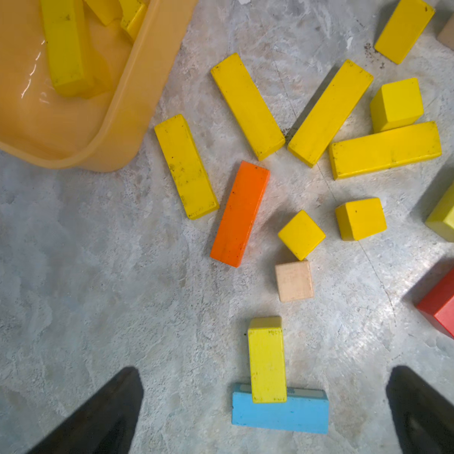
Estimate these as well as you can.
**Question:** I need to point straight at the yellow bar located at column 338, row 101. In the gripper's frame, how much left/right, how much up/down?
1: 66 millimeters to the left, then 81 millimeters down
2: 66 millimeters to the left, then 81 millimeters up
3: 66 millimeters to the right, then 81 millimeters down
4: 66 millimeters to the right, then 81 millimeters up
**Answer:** 4

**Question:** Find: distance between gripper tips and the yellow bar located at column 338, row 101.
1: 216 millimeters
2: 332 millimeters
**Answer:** 1

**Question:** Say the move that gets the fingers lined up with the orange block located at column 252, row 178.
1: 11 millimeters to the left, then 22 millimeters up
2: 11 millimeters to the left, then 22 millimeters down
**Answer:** 1

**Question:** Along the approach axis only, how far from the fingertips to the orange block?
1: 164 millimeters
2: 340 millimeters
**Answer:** 1

